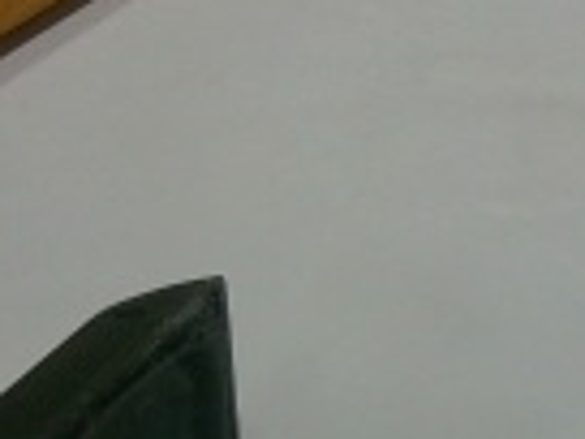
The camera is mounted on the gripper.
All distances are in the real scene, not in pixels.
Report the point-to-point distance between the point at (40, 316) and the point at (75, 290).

0.3 inches

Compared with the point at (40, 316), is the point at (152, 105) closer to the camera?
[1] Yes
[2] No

2

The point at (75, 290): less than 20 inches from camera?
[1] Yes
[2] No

1

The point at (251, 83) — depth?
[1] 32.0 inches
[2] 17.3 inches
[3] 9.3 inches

3

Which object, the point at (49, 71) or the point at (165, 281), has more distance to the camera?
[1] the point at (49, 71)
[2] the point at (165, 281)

1

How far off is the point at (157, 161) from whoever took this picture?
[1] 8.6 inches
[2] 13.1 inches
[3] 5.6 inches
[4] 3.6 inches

1

